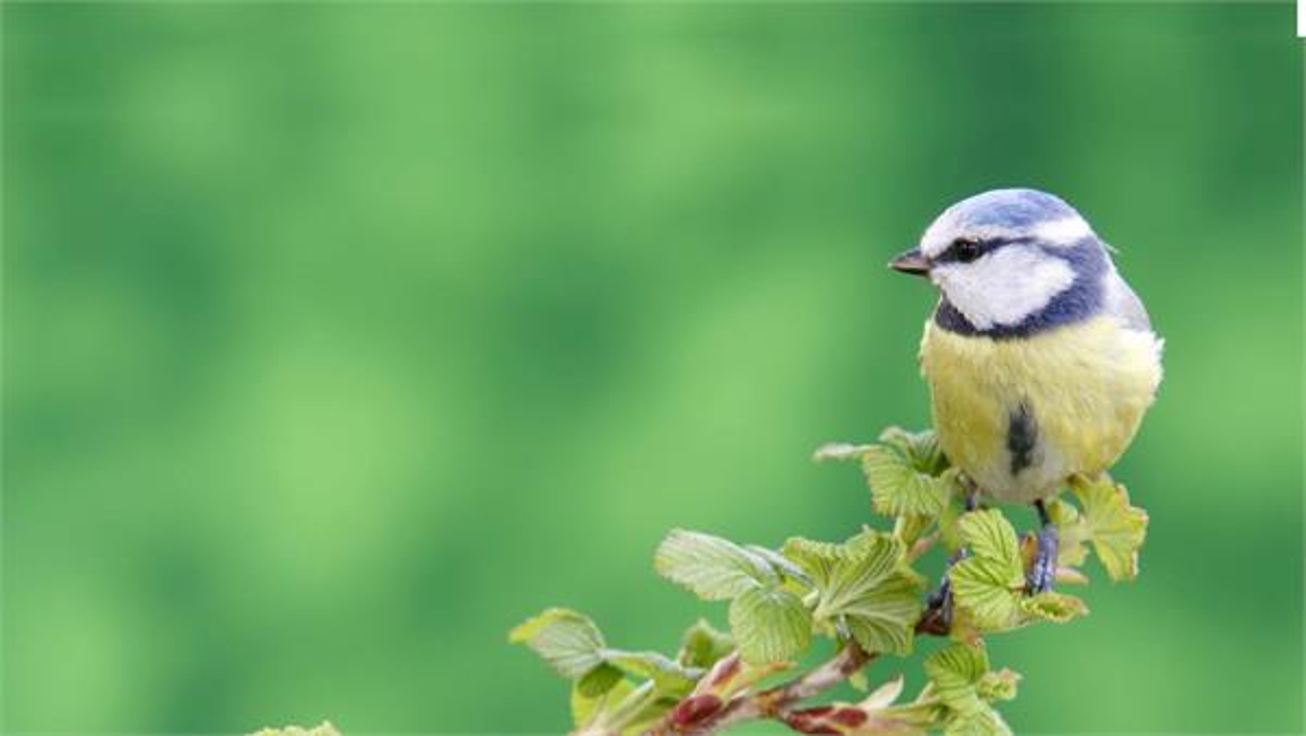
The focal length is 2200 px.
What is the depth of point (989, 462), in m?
0.449
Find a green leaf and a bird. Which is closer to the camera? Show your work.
Green leaf: pixel (863, 589), depth ≈ 38.3 cm
Bird: pixel (1032, 349), depth ≈ 48.0 cm
Depths: 38.3 < 48.0
Closer: green leaf
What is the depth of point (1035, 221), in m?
0.447
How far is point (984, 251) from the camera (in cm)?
45.5
